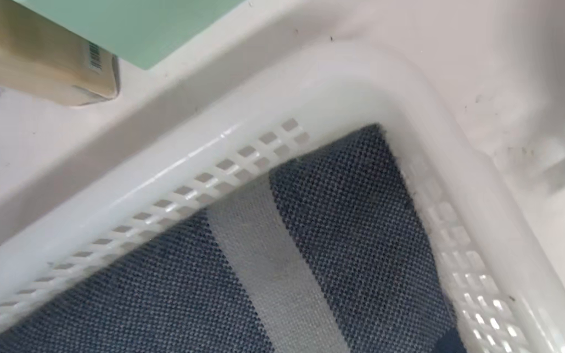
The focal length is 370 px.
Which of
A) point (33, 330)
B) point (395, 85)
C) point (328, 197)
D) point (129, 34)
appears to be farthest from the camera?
point (129, 34)

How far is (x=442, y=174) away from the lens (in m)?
0.12

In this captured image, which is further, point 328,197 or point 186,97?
point 186,97

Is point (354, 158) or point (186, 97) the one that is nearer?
point (354, 158)

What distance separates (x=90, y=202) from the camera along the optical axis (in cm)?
15.7

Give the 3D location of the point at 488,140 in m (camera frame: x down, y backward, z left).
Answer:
(-0.021, -0.214, -0.129)

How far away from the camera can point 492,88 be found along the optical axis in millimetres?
216

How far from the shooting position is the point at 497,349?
147 millimetres

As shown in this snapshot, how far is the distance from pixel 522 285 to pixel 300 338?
93 millimetres

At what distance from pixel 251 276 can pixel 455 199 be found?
9.1 centimetres

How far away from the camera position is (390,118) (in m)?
0.14

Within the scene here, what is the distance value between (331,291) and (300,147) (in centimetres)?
6.1

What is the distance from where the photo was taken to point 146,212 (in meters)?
0.17

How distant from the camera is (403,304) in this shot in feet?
0.49

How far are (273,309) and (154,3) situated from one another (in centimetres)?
17.5

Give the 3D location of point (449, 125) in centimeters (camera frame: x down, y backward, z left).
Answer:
(-1.7, -12.4, -6.0)

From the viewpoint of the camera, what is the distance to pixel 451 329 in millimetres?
157

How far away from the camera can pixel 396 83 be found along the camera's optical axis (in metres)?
0.13

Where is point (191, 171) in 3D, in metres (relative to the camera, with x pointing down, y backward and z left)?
(-0.001, -0.155, 0.034)

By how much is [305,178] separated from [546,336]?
0.349ft

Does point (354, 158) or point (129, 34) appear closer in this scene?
point (354, 158)

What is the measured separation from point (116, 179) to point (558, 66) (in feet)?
0.81

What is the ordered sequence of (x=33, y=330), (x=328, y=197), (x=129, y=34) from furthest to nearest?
1. (x=129, y=34)
2. (x=33, y=330)
3. (x=328, y=197)
